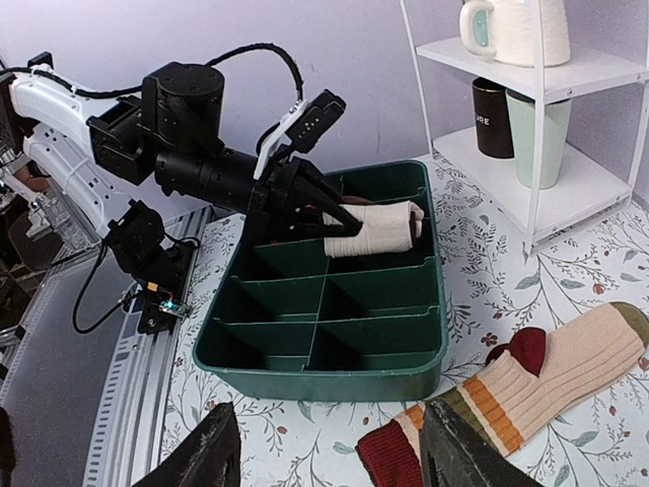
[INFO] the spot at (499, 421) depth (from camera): 24.7 cm
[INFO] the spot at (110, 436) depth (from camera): 34.0 cm
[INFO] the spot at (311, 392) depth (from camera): 29.6 cm
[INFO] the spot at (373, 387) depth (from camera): 26.8 cm
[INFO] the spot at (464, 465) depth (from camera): 5.8 cm
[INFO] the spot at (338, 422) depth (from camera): 30.3 cm
